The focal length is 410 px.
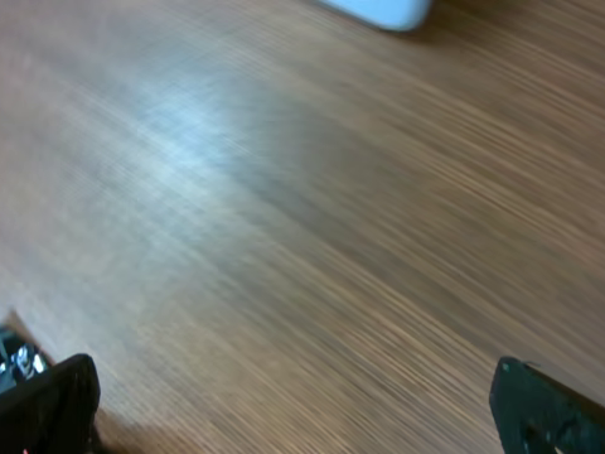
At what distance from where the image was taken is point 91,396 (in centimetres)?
9.2

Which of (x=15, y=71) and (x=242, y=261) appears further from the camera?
(x=15, y=71)

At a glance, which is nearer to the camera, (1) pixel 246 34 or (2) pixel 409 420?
(2) pixel 409 420

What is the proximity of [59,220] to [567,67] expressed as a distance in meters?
0.27

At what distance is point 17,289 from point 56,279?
0.03m

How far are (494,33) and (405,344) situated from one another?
6.06 inches

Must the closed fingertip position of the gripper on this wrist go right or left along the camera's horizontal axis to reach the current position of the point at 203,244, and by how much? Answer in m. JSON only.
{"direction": "left", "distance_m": 0.048}

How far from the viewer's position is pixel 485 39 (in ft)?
0.65

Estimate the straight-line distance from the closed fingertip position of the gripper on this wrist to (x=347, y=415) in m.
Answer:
0.10

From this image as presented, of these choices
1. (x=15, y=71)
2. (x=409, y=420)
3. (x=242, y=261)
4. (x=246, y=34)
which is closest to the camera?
(x=409, y=420)

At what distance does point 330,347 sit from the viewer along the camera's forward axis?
0.19 metres

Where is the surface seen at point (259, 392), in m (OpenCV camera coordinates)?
(-0.020, 0.077, 0.189)

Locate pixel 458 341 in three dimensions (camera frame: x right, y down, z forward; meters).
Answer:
(0.067, 0.049, 0.178)

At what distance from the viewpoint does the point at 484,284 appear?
18.0cm

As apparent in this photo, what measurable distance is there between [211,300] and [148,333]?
37mm

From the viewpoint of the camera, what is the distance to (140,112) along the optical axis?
0.23m

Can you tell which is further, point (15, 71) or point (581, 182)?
point (15, 71)

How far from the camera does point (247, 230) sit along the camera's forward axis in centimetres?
20.3

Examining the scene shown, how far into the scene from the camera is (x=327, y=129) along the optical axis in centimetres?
20.4

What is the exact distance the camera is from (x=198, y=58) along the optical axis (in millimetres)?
225

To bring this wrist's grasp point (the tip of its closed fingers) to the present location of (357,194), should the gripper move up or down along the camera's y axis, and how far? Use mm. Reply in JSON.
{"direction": "up", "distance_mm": 50}

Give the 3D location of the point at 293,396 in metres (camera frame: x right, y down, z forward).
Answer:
(-0.004, 0.077, 0.186)

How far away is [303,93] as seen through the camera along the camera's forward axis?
0.21m

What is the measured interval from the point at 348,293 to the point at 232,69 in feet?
0.44

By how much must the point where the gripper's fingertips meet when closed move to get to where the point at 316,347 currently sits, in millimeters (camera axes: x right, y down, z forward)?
(9, 21, 93)

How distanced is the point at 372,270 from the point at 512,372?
0.10 meters

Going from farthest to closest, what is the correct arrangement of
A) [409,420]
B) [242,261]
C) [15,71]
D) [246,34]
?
[15,71] > [246,34] > [242,261] > [409,420]
